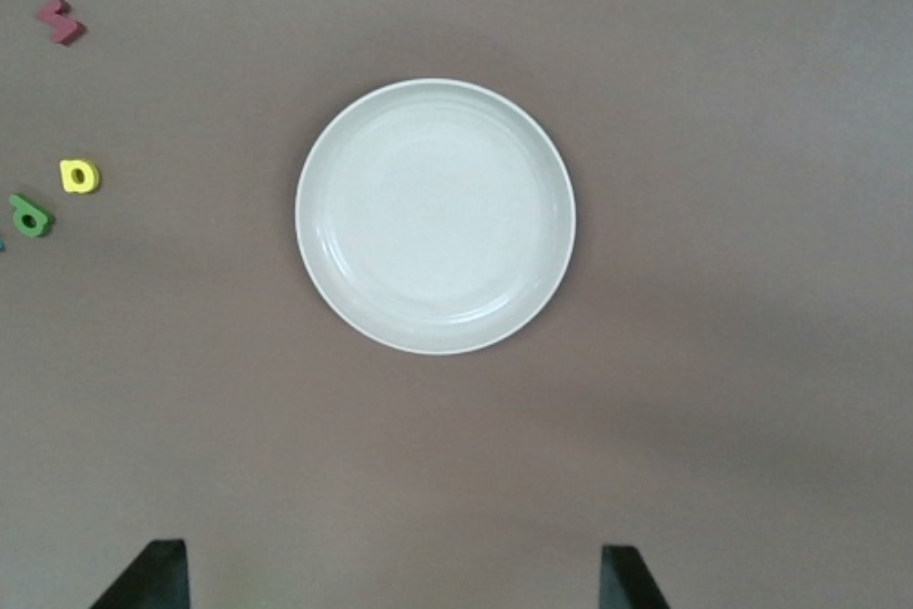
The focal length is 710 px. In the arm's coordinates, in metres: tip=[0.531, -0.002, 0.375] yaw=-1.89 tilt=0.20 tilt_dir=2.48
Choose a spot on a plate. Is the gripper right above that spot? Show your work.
Plate: pixel (436, 208)
Spot straight below the gripper: (461, 232)
Error right in the image ≈ -0.018 m
Error up in the image ≈ 0.017 m
Image right, in the arm's axes = (cos(yaw), sin(yaw)) = (cos(-1.89), sin(-1.89)) = (-0.314, -0.949)
Image up, in the arm's axes = (-sin(yaw), cos(yaw)) = (0.949, -0.314)
Move = error right × image right + error up × image up = -0.018 × (-0.314, -0.949) + 0.017 × (0.949, -0.314) = (0.022, 0.012) m
New position = tip + move = (0.531, -0.002) + (0.022, 0.012) = (0.553, 0.010) m
Length of the move = √(0.022² + 0.012²) = 0.025 m
Lined up (within 0.02 m)? 0.025 ≥ 0.02, so no
